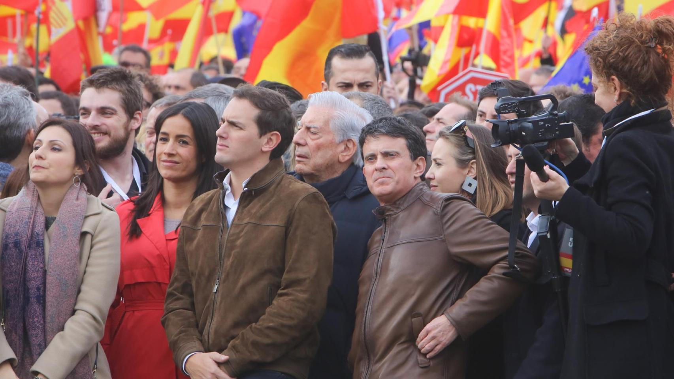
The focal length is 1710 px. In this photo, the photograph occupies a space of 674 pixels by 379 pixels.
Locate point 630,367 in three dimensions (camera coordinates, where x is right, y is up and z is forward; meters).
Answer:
(1.14, -0.69, 6.66)

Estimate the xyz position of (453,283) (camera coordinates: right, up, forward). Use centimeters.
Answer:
(53, -43, 788)

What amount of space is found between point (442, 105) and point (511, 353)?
23.3 ft

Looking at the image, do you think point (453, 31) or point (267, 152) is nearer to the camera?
point (267, 152)

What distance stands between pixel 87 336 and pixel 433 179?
2.42 m

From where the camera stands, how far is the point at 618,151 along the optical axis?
22.5 ft

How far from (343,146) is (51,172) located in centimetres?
182

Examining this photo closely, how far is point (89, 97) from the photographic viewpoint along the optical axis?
37.3 feet

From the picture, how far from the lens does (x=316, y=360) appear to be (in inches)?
345

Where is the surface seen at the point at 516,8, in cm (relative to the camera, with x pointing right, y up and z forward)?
(228, 230, 2177)

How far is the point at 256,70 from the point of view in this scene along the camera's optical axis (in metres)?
16.8

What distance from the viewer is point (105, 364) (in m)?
8.59

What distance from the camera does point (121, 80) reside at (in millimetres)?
11609

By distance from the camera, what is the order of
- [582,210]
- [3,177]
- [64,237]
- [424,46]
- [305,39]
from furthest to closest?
[424,46] > [305,39] > [3,177] > [64,237] > [582,210]

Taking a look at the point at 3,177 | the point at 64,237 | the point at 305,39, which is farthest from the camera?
the point at 305,39

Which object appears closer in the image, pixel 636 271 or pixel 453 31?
pixel 636 271

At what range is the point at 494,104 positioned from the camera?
38.8 feet

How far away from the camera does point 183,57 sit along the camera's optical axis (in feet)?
71.7

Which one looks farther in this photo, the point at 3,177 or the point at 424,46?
the point at 424,46

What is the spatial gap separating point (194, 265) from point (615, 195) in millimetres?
2400

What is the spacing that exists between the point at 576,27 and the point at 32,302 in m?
12.8

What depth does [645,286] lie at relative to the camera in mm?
6812

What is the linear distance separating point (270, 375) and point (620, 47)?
2159 millimetres
